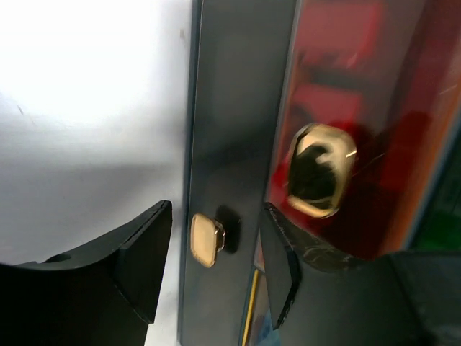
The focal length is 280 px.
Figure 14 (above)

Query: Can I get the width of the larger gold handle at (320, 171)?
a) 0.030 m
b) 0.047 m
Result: a
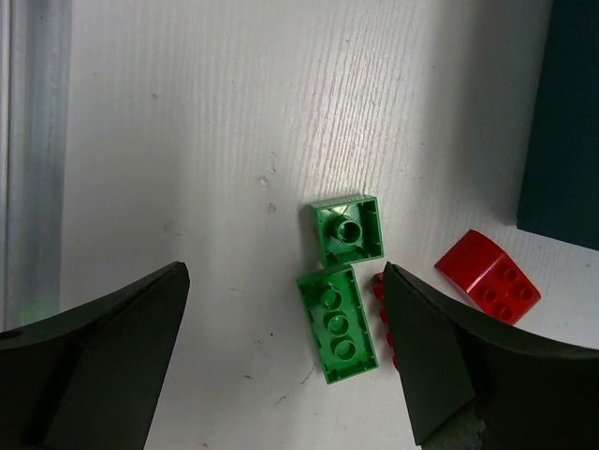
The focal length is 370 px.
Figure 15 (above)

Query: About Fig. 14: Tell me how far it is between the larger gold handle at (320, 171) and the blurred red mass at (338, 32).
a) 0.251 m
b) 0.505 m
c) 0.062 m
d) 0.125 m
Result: c
